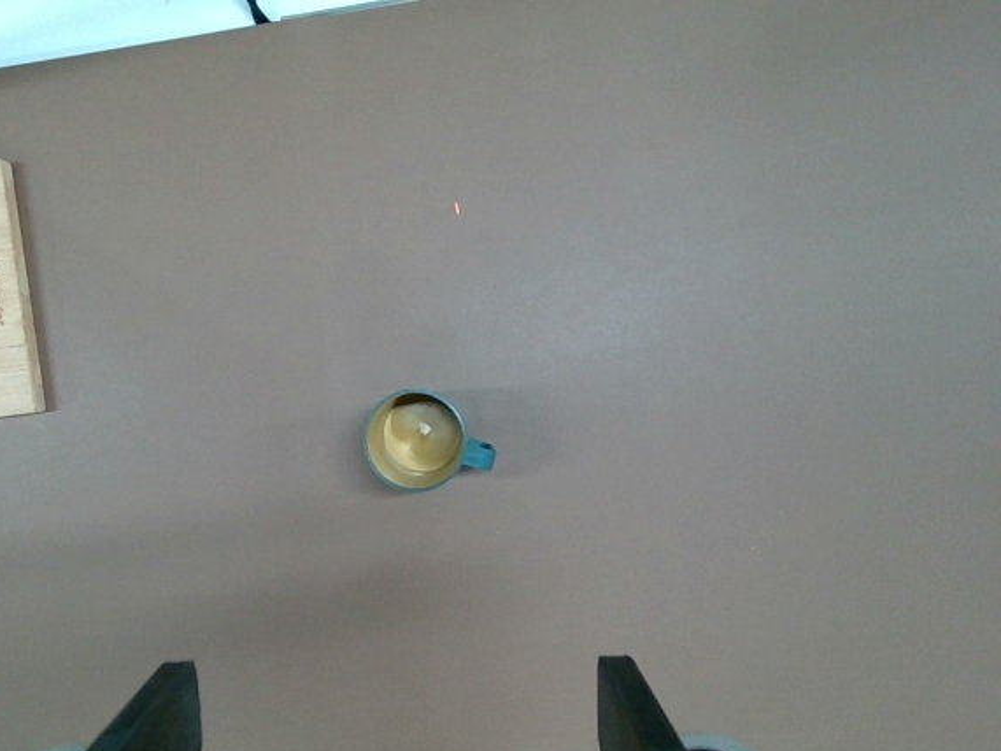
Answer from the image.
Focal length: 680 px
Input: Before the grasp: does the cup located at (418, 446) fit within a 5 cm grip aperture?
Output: nope
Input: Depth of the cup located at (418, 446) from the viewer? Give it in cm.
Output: approximately 62.8 cm
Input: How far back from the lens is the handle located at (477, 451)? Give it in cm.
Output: approximately 59.0 cm
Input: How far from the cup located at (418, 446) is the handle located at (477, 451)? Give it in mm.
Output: approximately 65 mm
